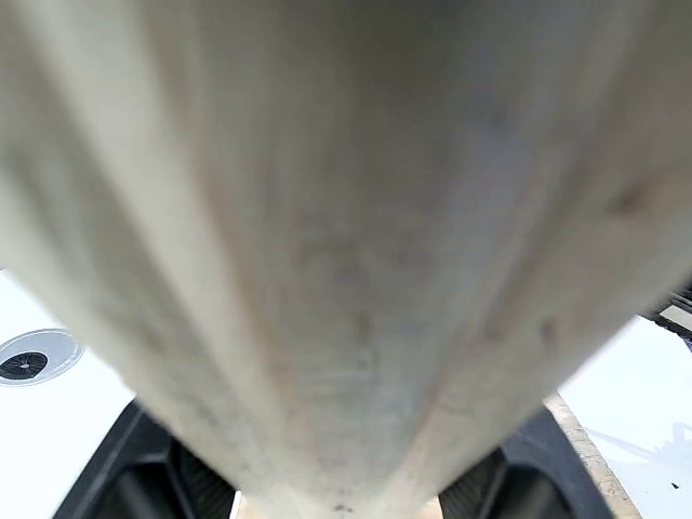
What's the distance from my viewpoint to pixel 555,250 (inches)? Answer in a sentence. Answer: The distance from the camera to pixel 555,250 is 2.1 in.
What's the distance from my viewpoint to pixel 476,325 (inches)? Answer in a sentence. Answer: The distance from the camera to pixel 476,325 is 2.5 in.
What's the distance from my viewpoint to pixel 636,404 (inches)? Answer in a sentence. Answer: The distance from the camera to pixel 636,404 is 12.5 in.
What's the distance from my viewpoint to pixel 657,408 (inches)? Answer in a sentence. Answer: The distance from the camera to pixel 657,408 is 12.5 in.
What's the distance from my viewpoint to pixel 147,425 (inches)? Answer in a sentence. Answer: The distance from the camera to pixel 147,425 is 2.5 in.
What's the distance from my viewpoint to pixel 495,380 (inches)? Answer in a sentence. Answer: The distance from the camera to pixel 495,380 is 2.1 in.
